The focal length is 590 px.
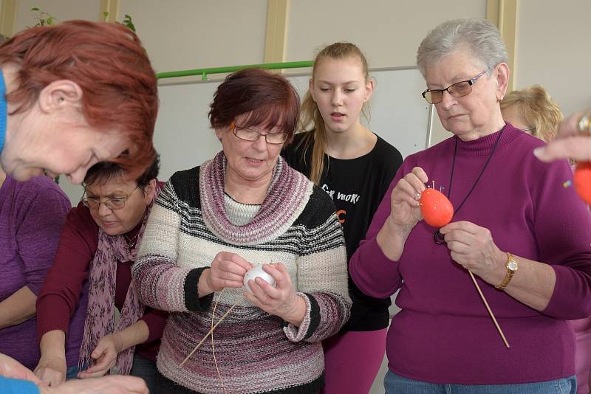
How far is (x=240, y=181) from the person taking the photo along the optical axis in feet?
5.71

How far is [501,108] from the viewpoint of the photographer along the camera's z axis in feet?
7.13

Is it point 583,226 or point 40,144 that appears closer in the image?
point 40,144

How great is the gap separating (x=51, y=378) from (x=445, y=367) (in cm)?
106

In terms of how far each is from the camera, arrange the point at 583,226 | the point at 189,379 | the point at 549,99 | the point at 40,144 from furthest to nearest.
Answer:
the point at 549,99 > the point at 189,379 > the point at 583,226 > the point at 40,144

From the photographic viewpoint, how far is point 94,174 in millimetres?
1936

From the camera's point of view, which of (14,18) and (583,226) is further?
(14,18)

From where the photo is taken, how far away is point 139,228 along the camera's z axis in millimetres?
2051

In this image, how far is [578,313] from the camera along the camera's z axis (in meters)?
1.30

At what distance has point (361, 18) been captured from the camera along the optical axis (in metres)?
3.80

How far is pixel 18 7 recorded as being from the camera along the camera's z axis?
5.48m

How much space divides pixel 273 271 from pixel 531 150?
694 millimetres

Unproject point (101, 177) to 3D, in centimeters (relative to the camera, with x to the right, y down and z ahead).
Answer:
(-64, -6, 193)

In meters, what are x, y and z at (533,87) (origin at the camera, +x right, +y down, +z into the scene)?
(0.89, -0.41, 2.21)

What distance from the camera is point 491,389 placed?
1.34 m

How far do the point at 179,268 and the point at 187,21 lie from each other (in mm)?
3400

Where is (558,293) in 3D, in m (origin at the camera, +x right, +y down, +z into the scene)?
(0.57, 0.21, 1.28)

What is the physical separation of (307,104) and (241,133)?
31.5 inches

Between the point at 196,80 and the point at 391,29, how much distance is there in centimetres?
134

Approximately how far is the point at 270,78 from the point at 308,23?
2507mm

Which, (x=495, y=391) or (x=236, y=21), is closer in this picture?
(x=495, y=391)

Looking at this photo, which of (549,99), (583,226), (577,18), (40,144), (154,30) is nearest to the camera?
(40,144)

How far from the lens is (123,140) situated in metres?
1.14
